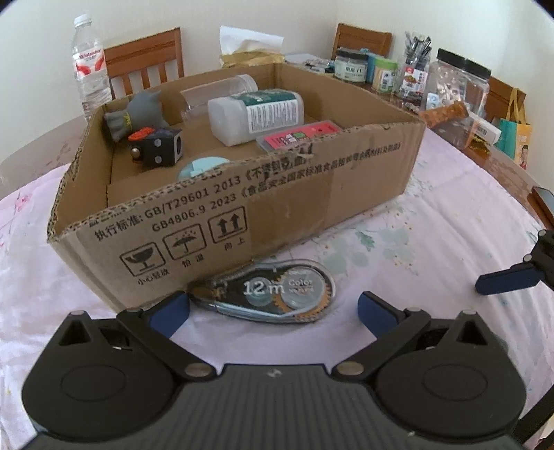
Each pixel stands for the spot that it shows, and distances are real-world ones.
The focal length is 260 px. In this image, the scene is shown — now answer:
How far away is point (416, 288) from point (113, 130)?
12.26 inches

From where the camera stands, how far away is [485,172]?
0.260 meters

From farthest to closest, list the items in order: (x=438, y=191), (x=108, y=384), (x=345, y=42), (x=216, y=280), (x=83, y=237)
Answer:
(x=345, y=42) → (x=438, y=191) → (x=216, y=280) → (x=83, y=237) → (x=108, y=384)

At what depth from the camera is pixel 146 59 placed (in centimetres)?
81.7

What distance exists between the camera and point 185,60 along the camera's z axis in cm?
95.5

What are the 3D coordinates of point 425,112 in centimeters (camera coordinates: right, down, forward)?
(24.1, -19.2, 32.8)

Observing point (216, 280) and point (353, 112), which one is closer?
point (216, 280)

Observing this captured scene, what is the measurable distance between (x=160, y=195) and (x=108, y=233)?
0.098 ft

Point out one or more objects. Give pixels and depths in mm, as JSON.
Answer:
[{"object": "cardboard box", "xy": [294, 201], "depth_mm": 143}, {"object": "tablecloth", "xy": [433, 263], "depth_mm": 168}, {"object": "correction tape dispenser", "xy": [268, 293], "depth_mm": 139}]

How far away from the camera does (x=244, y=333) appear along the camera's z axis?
13.6 centimetres

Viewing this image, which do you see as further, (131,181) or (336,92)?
(336,92)

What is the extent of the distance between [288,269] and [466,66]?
0.360m

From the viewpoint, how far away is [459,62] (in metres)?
0.222

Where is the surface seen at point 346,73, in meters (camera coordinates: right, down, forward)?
(0.151, -0.335, 0.454)

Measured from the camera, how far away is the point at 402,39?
853mm

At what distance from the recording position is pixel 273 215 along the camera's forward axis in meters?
0.143

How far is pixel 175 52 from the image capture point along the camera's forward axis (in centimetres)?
86.5

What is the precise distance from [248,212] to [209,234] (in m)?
0.023
